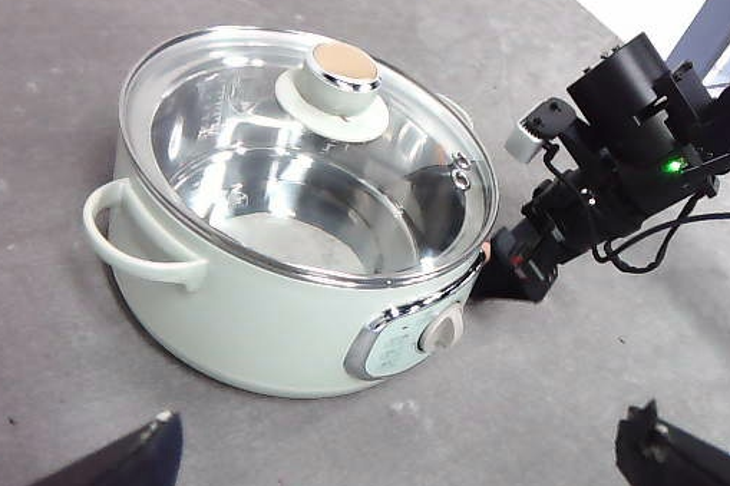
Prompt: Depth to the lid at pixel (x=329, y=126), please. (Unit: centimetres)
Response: 37.2 centimetres

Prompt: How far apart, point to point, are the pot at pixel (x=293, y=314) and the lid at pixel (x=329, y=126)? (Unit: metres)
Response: 0.110 metres

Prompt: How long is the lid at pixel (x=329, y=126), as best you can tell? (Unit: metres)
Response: 0.237 metres

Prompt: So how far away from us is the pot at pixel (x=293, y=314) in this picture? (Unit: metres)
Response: 0.358 metres

